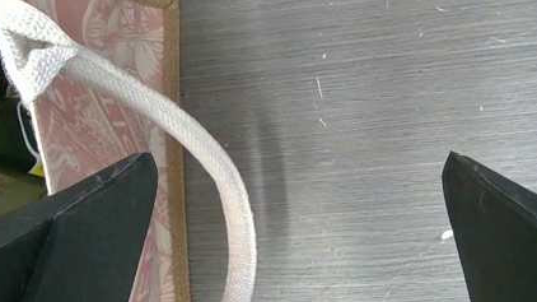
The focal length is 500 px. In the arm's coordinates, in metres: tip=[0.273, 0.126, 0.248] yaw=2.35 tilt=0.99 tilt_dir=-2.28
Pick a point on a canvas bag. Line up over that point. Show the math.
Canvas bag: pixel (87, 68)
Where the gripper would land: (340, 164)
Gap right in the image ≈ -0.077 m
Gap up in the image ≈ 0.036 m
Image right, in the arm's axes = (cos(yaw), sin(yaw)) = (cos(2.35), sin(2.35)) = (-0.703, 0.711)
Image up, in the arm's axes = (-sin(yaw), cos(yaw)) = (-0.711, -0.703)
Move = gap right · image right + gap up · image up = -0.077 · (-0.703, 0.711) + 0.036 · (-0.711, -0.703) = (0.029, -0.080) m
New position = tip + move = (0.273, 0.126) + (0.029, -0.080) = (0.302, 0.046) m
Distance to move = √(0.029² + (-0.080)²) = 0.085 m
Lined up to begin with (within 0.02 m)? 0.085 ≥ 0.02, so no
